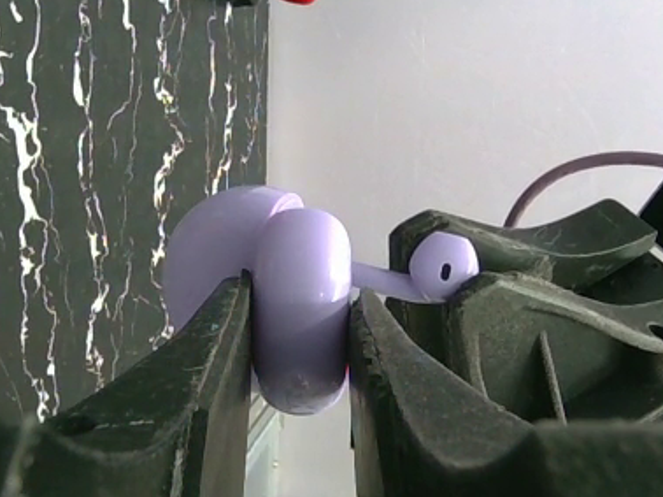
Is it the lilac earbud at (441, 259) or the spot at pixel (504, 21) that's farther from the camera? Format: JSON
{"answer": "spot at pixel (504, 21)"}

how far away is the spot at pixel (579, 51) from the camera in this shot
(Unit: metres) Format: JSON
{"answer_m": 0.681}

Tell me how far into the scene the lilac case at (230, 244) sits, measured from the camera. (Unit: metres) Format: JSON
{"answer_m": 0.148}

